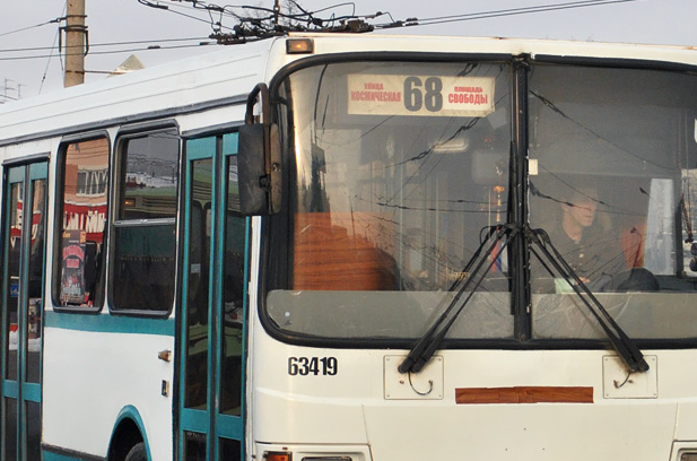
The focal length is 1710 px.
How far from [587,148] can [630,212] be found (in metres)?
0.34

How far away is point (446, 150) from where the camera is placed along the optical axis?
729 centimetres

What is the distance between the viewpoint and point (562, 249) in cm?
733

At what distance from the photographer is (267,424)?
23.1 ft

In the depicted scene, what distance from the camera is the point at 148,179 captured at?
876 cm

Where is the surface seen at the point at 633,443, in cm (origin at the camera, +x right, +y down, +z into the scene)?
(122, 92, 734)

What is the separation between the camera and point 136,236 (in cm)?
882

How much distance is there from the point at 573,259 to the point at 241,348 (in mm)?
1483

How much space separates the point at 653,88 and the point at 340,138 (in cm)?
146

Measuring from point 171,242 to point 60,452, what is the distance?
186 cm

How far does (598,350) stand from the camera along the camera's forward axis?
733cm

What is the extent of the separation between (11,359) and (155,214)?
2322mm

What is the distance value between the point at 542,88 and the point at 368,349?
4.61 ft

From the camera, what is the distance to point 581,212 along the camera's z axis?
738cm

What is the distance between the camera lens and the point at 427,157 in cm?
726

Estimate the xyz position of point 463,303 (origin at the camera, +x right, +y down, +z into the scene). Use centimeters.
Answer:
(48, 31, 718)

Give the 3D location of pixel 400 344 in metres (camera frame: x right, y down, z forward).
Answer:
(0.22, 0.47, 7.11)

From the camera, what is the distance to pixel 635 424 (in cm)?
734
